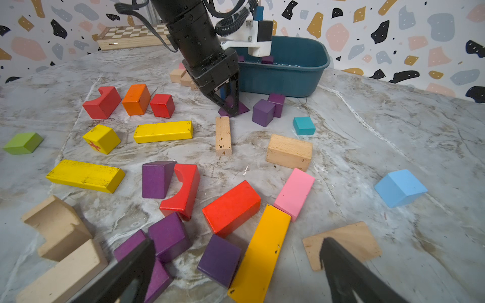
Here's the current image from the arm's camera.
* **the purple cube @ (167,232) vs the teal cube @ (304,125) gripper proximity:** The purple cube.
* **L/R offset from the gripper to the light blue cube @ (399,188):** Right 18.2 centimetres.
* **the orange bar @ (236,206) distance from fingertips:** 8.6 centimetres.
* **the light blue cube @ (399,188) offset from the gripper tips along pointing direction:** 9.4 centimetres.
